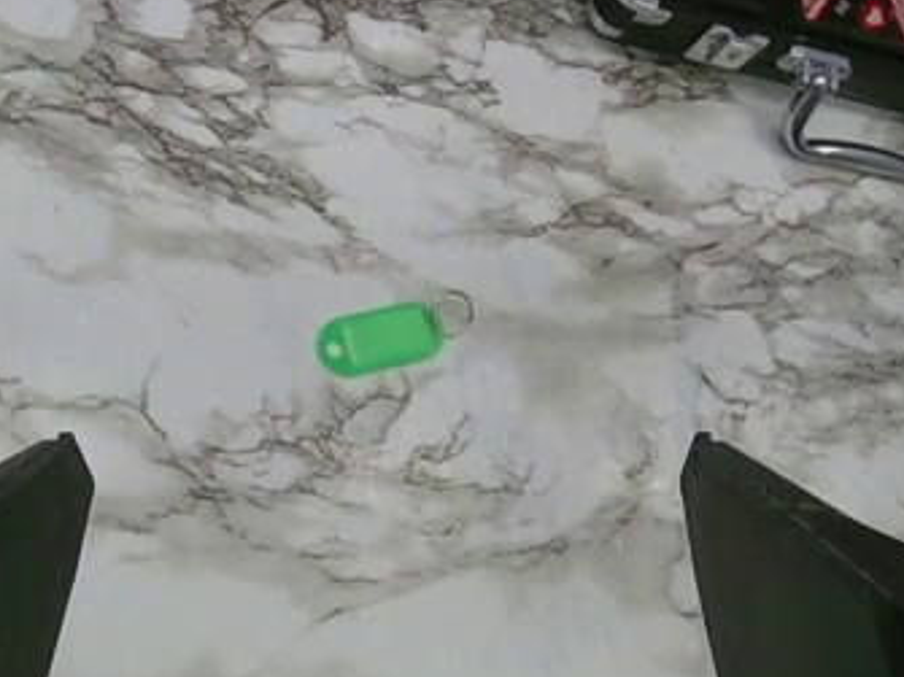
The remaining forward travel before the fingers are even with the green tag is 171 mm.
